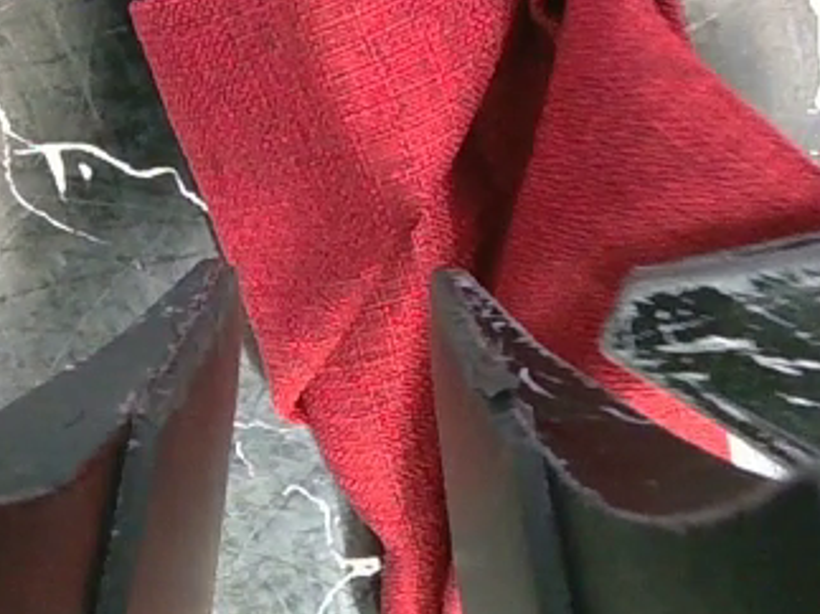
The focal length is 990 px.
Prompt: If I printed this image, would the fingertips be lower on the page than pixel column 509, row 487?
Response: no

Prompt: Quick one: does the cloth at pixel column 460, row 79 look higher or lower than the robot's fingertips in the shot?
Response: higher

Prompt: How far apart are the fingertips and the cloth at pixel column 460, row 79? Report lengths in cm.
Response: 3.7

